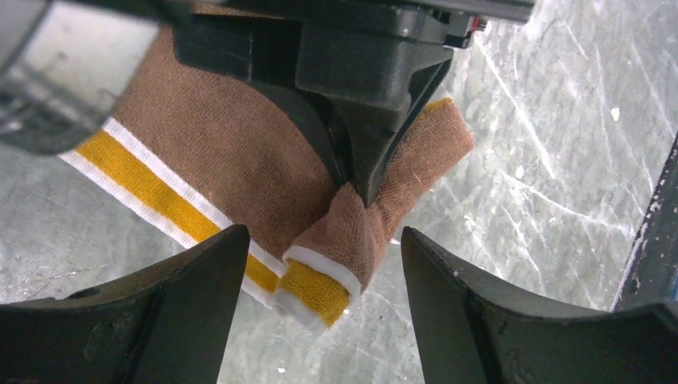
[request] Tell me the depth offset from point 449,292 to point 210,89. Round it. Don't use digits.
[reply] Eight centimetres.
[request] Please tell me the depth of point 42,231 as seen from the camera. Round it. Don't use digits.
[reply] Fifteen centimetres.
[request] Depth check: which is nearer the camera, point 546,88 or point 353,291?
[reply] Point 353,291.
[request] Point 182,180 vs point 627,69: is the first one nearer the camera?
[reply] Yes.
